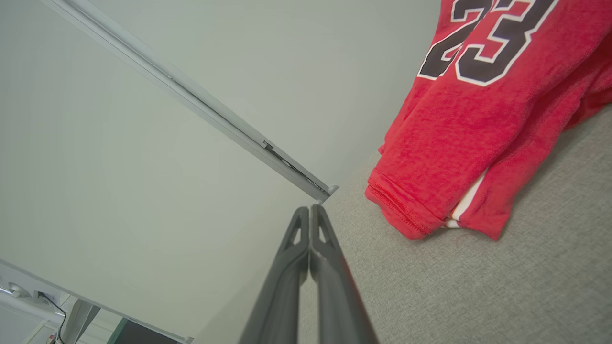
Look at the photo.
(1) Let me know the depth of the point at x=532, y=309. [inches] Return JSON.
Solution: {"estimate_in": 5.2}
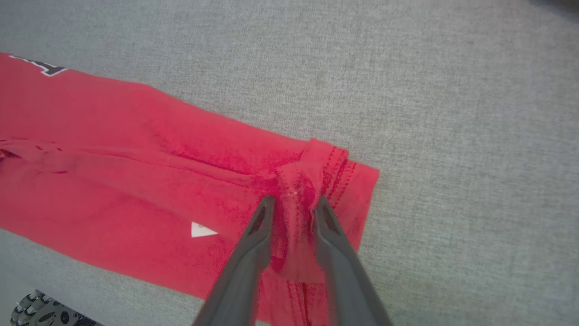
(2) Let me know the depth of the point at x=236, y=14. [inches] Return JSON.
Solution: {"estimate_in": 5.4}
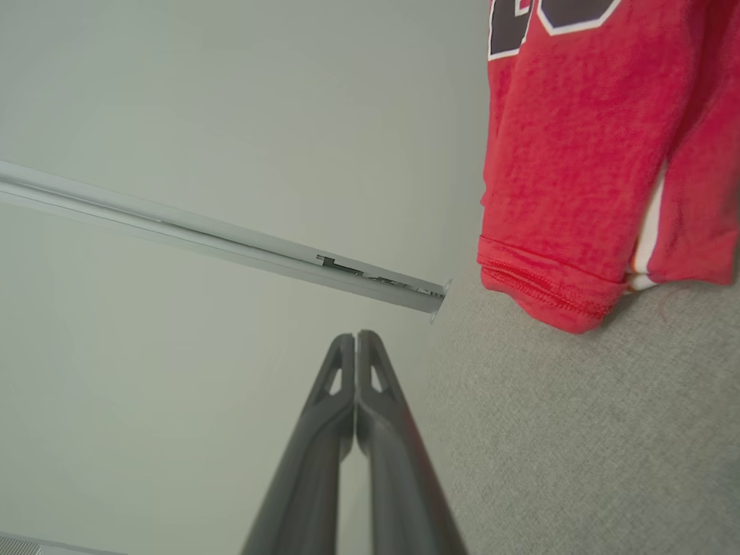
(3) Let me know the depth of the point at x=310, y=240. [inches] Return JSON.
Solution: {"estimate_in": 28.5}
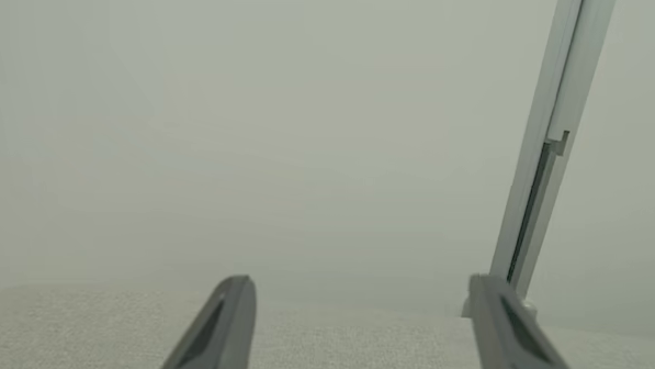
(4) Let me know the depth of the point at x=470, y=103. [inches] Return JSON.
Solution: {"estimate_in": 28.7}
